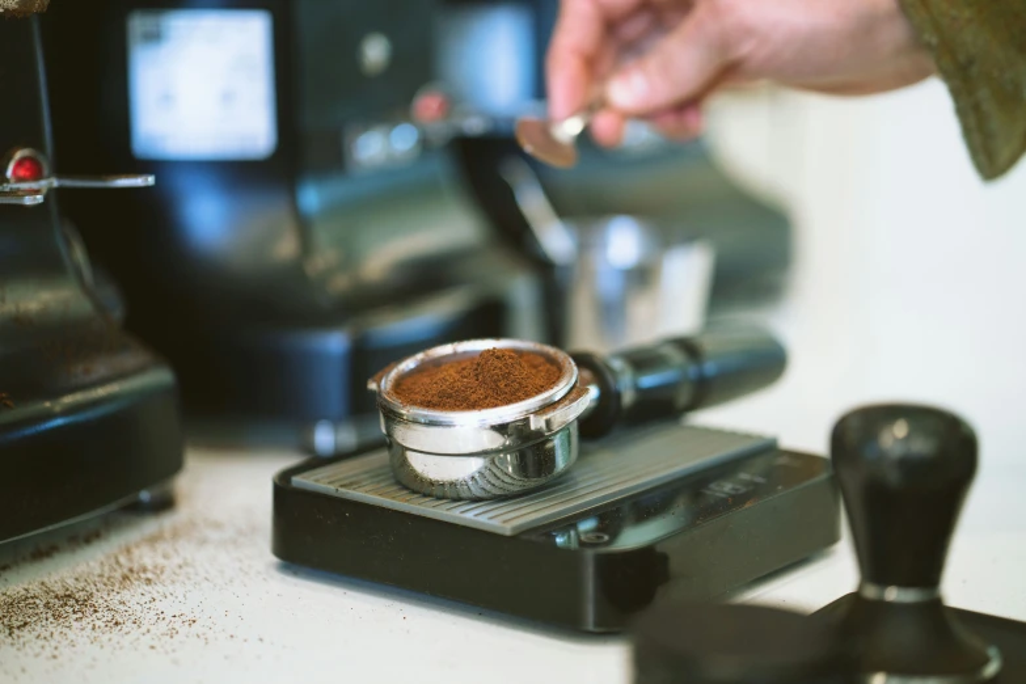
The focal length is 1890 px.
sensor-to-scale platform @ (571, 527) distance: 62 centimeters.
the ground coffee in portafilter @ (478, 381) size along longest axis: 6 centimeters.
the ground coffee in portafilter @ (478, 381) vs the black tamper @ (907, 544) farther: The ground coffee in portafilter.
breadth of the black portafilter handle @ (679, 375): 3 centimeters.
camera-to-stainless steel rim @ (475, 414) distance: 62 centimeters.
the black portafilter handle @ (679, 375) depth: 73 centimeters.
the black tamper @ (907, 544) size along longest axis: 8 centimeters.
